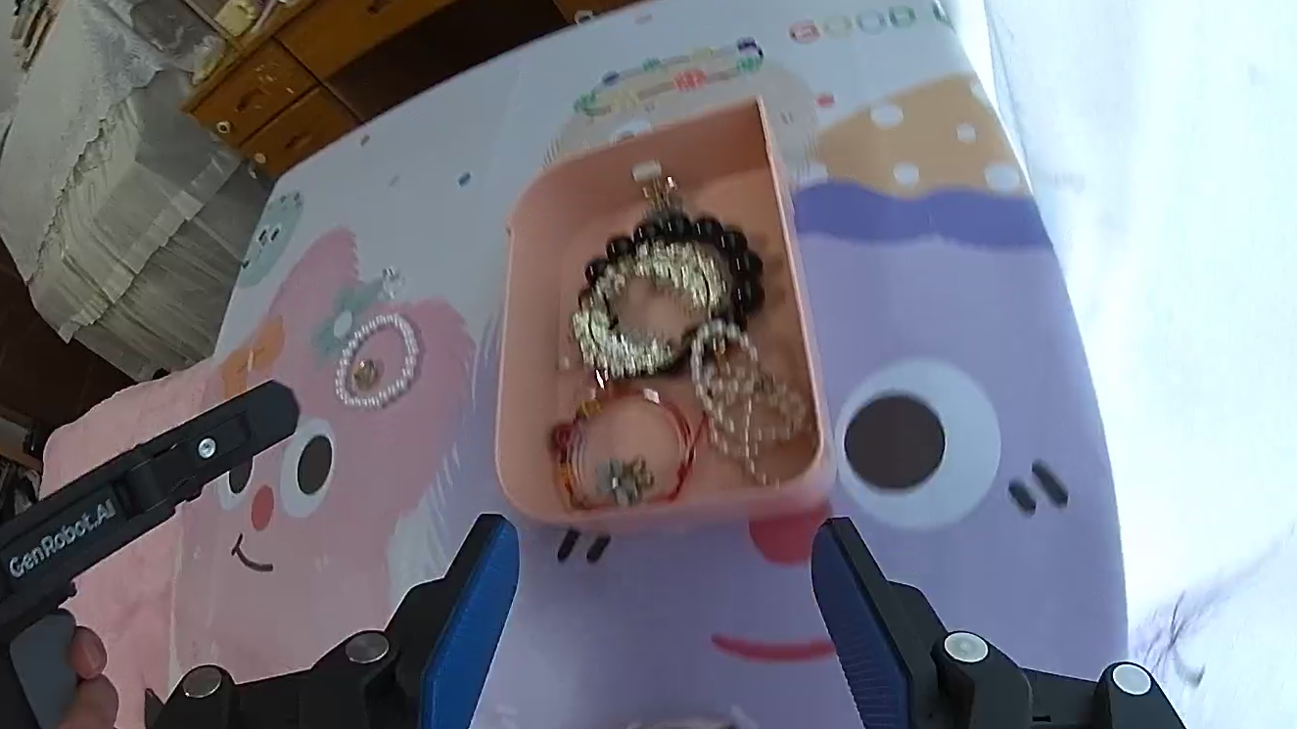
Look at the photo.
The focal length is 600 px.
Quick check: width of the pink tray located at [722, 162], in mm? Approximately 137 mm.
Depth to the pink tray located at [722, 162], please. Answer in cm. Somewhere near 29 cm.
